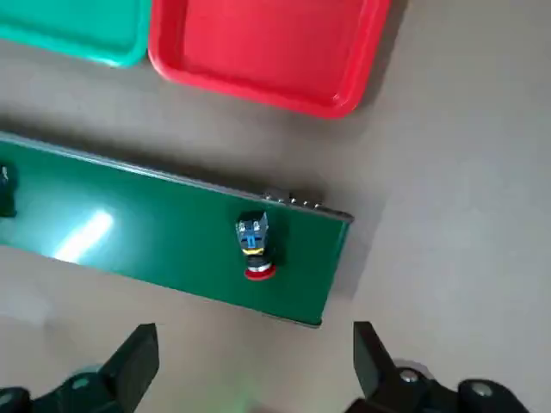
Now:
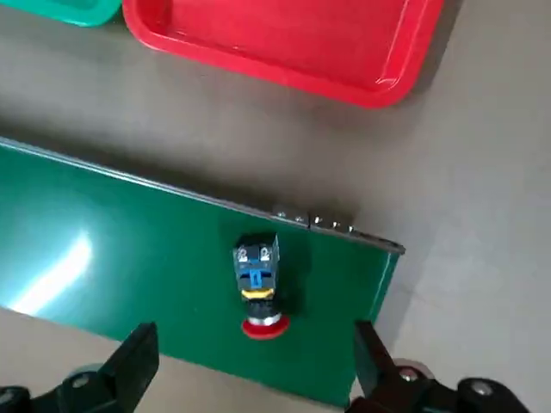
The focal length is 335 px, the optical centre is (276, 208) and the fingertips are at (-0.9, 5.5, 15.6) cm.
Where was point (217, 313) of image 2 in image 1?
[226, 264]
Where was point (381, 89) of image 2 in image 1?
[337, 106]
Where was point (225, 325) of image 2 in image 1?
[232, 272]
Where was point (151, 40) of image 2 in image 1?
[170, 76]
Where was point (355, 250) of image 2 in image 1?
[319, 220]
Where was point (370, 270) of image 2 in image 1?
[331, 233]
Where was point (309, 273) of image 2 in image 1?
[288, 236]
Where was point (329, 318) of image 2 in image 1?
[304, 266]
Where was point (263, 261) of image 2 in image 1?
[255, 230]
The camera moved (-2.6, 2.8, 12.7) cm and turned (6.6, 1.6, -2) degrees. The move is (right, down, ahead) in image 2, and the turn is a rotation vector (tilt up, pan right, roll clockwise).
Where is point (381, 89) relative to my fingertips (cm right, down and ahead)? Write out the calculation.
Same point in image 1: (337, 106)
Lens distortion: small
With the camera's turn undone = (337, 106) rotated by (-6.6, -1.6, 2) degrees = (329, 149)
Parallax in y = 149 - 89 = 60 px
Pixels from centre = 149 - 208 = -59 px
Depth = (focal length * move down - pixels from centre * move ahead) / parallax = (335 * 2.8 - (-59) * 12.7) / 60 = (938 - (-749.3)) / 60 = 1687.3 / 60 = 28.1 cm
Right of the camera = (x - centre x) * depth / focal length = (381 - 276) * 28.1 / 335 = 8.8 cm
Down from the camera = (y - centre y) * depth / focal length = (89 - 208) * 28.1 / 335 = -10.0 cm
Offset = (right, down, depth) - fingertips = (8.8, -10.0, 28.1) - (-0.9, 5.5, 15.6) = (9.7, -15.5, 12.5) cm
If I closed now, would that point be between the fingertips? no
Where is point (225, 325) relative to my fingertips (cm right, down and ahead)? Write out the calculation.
Same point in image 1: (232, 272)
Lens distortion: small, but there's too little parallax to triangulate reliably
Depth ~ 29.2 cm
Right of the camera = (x - centre x) * depth / focal length = (225 - 276) * 29.2 / 335 = -4.4 cm
Down from the camera = (y - centre y) * depth / focal length = (325 - 208) * 29.2 / 335 = 10.2 cm
Offset = (right, down, depth) - fingertips = (-4.4, 10.2, 29.2) - (-0.9, 5.5, 15.6) = (-3.5, 4.7, 13.6) cm
If I closed now, would that point be between the fingertips? no
